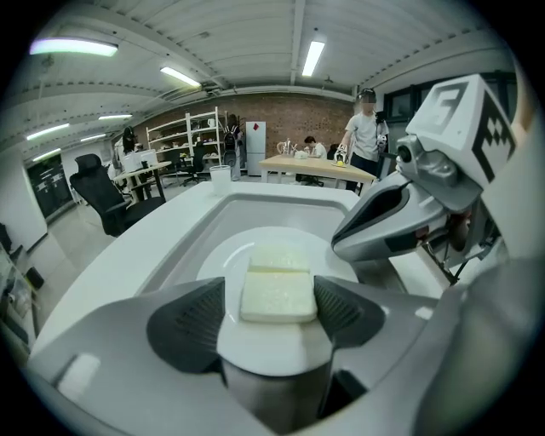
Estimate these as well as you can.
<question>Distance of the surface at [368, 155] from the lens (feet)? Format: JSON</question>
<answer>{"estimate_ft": 3.8}</answer>
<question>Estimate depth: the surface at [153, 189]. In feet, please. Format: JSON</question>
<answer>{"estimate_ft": 9.1}</answer>
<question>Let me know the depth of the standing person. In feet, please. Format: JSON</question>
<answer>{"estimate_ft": 3.4}</answer>
